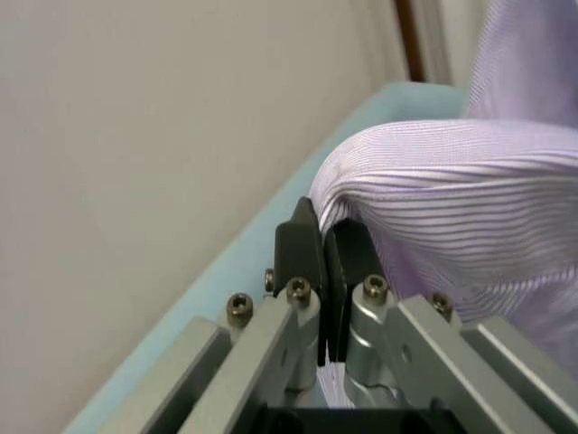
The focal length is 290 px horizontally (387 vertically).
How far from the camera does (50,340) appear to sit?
1.258 ft

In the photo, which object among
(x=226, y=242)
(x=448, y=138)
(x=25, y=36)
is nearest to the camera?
(x=448, y=138)

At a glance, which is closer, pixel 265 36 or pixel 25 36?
pixel 25 36

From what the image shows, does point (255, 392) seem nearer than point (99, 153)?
Yes

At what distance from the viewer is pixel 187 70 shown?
0.47m

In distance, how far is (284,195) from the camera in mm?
540

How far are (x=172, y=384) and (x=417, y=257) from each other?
104 mm

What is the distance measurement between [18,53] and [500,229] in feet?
1.60

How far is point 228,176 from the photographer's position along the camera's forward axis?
1.752 feet

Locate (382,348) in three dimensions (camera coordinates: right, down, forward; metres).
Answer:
(0.029, 0.029, 0.087)

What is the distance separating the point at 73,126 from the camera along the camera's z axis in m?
0.38

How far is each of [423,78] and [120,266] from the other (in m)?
0.74

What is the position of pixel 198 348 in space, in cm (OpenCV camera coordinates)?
(-2.1, 2.4, 7.1)

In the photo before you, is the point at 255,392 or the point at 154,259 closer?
the point at 255,392

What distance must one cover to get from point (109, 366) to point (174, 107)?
0.31m

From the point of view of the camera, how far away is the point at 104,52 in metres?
0.40

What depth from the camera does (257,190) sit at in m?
0.58

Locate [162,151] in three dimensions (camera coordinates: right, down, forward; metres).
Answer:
(-0.195, -0.079, 0.458)

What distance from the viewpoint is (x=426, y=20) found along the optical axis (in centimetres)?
69.0

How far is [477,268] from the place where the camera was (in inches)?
4.83

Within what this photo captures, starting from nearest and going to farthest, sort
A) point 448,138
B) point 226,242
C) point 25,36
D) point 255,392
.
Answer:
point 255,392, point 448,138, point 25,36, point 226,242

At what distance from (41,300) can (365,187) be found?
0.44 meters

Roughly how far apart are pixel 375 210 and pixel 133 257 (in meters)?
0.42
